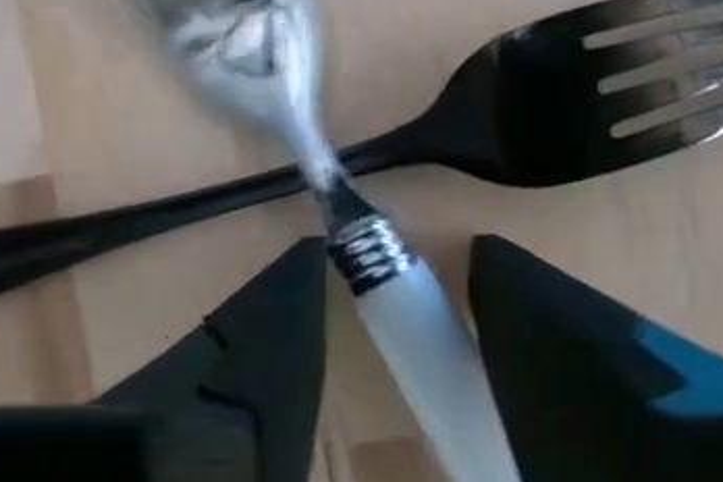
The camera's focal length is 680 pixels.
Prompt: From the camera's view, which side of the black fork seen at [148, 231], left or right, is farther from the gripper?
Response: left

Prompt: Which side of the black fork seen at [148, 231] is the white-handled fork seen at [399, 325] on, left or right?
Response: right

